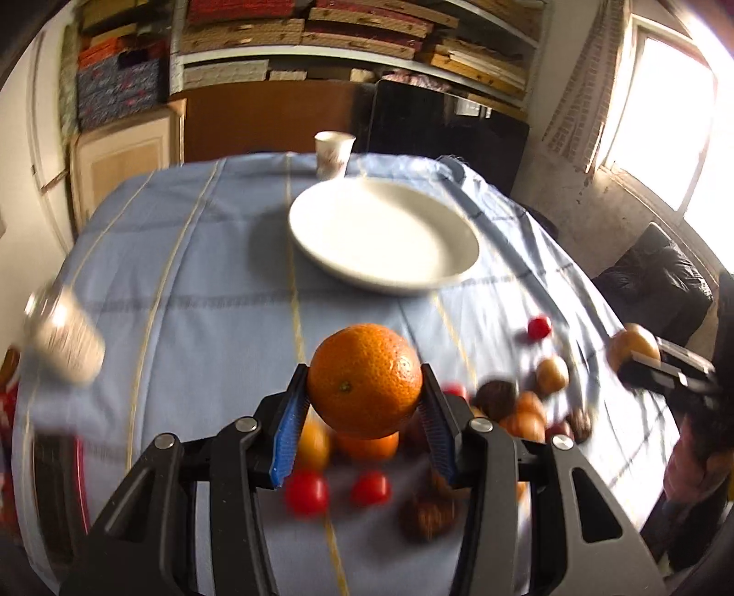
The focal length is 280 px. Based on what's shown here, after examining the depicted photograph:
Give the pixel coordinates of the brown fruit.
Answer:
(631, 346)

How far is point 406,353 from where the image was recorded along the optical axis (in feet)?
0.35

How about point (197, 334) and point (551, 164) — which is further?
point (551, 164)

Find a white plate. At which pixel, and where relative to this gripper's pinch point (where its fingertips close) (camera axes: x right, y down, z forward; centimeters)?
(383,234), offset (2.9, -13.0, 25.6)

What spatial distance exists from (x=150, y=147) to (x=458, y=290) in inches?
52.22

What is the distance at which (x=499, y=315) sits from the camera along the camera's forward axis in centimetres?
32.2

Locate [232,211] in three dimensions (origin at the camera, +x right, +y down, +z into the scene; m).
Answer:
(-0.198, -0.139, 0.383)

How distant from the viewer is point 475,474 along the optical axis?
63 mm

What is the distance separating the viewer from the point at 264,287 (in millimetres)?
288

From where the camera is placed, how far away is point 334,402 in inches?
3.81

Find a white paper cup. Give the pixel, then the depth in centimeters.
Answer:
[333,154], 46.1 centimeters

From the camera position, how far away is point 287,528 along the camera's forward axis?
0.14 meters

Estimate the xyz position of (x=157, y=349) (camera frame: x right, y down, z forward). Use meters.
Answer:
(-0.195, 0.045, 0.213)

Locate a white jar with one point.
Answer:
(64,337)

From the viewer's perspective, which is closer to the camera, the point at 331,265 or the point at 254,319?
the point at 254,319

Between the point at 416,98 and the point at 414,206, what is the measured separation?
39.42 inches

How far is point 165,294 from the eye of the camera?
256mm

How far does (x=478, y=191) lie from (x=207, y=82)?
1218 mm

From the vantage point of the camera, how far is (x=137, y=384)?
0.608ft

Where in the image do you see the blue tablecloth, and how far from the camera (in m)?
[207,284], 0.277 m

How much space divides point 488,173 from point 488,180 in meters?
0.05

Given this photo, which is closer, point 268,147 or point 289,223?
point 289,223
